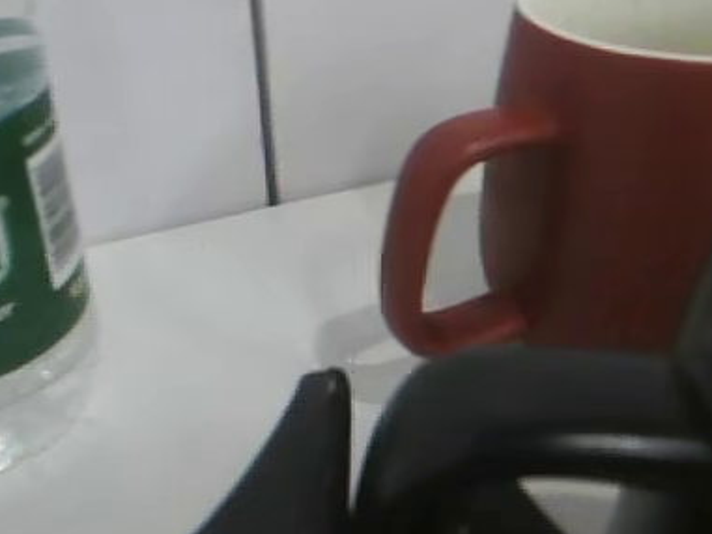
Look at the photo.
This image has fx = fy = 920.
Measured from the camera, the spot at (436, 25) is 29.7 cm away.
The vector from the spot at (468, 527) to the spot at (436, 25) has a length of 23.8 cm.
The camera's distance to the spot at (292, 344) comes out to 24.0 cm.
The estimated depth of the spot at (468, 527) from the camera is 8.3 cm.
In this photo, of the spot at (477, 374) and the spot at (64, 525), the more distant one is the spot at (64, 525).
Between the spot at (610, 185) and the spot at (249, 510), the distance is 12.7 cm.
